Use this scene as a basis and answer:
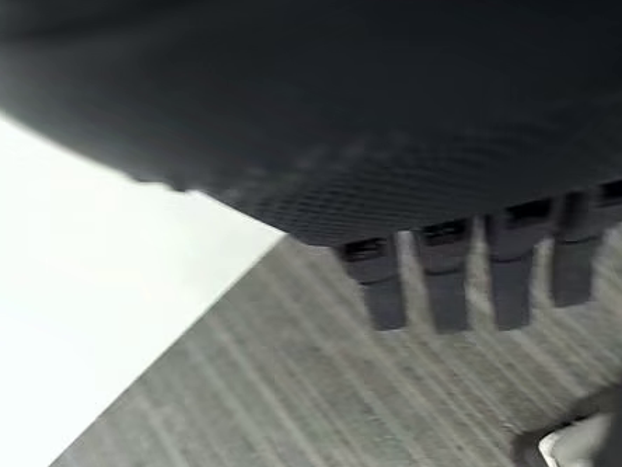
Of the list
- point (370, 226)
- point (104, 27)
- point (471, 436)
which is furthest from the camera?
point (471, 436)

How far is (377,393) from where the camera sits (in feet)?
1.862

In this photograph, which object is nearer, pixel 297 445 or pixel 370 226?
pixel 370 226

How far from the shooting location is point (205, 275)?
0.676 metres

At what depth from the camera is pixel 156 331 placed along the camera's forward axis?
689 millimetres

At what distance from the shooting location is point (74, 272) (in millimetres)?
640

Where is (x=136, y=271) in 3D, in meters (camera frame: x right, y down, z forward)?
(-0.243, 0.055, 0.657)

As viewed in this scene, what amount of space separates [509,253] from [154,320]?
0.657 m

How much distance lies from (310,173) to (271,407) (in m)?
0.602

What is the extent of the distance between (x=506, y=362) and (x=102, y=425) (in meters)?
0.600

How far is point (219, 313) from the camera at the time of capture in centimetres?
66.5

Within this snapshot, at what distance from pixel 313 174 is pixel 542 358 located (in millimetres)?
569

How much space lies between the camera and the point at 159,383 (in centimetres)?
67.5

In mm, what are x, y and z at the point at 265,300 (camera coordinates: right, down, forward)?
(-65, 100, 644)

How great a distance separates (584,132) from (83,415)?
0.809 meters

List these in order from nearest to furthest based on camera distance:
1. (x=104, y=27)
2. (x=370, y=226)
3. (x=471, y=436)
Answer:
(x=104, y=27) < (x=370, y=226) < (x=471, y=436)

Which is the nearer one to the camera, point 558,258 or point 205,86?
point 205,86

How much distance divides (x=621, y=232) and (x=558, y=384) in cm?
22.6

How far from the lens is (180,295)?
2.227ft

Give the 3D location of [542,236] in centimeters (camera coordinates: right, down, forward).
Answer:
(5.7, 0.1, 9.8)

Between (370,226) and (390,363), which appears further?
(390,363)

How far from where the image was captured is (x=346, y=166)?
0.218ft

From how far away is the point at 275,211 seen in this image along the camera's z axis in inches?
3.05
